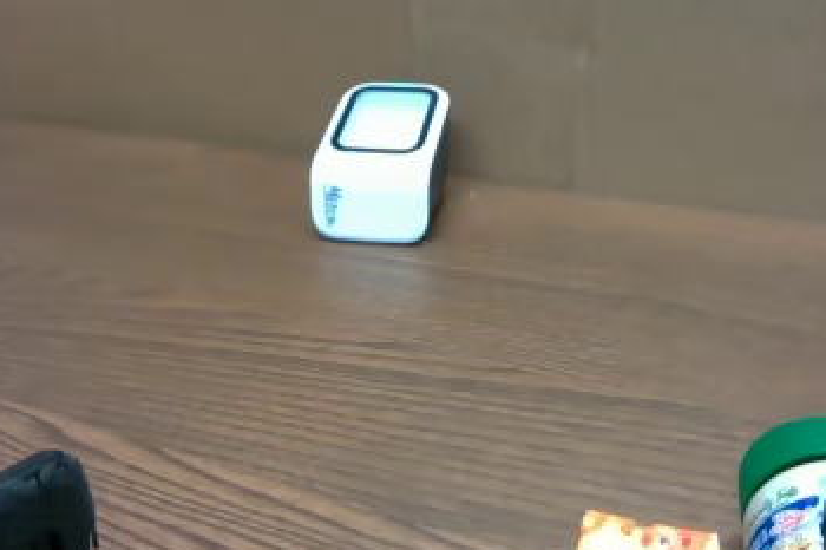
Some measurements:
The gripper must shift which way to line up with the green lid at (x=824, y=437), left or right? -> Right, that's it.
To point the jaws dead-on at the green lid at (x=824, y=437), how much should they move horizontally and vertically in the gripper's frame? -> The gripper should go 13.1 cm right and 11.9 cm down.
